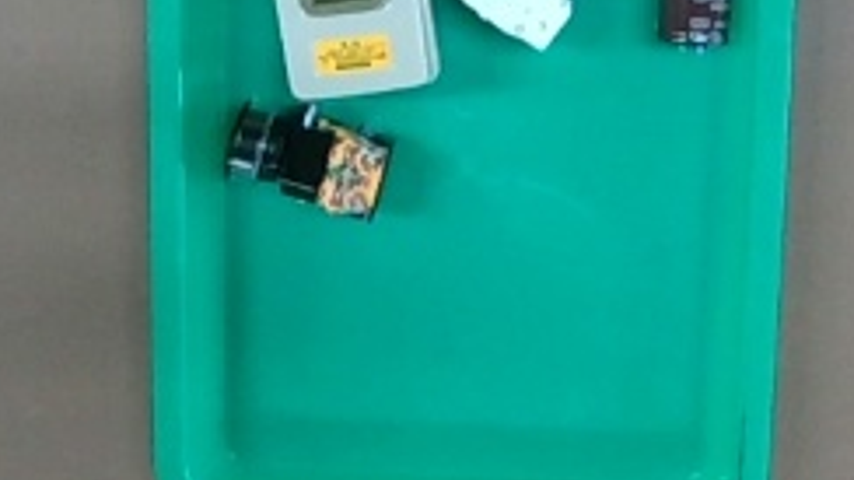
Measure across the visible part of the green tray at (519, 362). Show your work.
True span ≈ 26.2 cm
Edge pixels: (152, 159), (786, 173)
Span in the image = √((786 - 152)² + (173 - 159)²) = 634 px
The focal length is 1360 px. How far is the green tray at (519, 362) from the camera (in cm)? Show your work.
Depth = focal length × true span / span in the image = 1360 × 26.2 / 634 = 56.2 cm
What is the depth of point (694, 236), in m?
0.59
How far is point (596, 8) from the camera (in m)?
0.58
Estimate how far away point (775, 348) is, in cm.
59.0
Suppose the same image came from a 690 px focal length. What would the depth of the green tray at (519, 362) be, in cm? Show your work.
Depth = focal length × true span / span in the image = 690 × 26.2 / 634 = 28.5 cm
